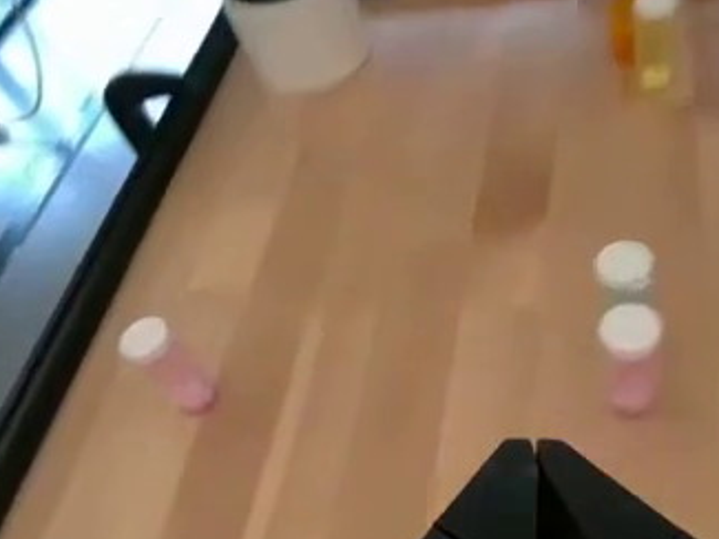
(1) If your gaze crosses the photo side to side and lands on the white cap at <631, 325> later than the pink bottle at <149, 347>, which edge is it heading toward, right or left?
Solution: right
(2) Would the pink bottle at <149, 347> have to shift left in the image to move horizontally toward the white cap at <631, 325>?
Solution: no
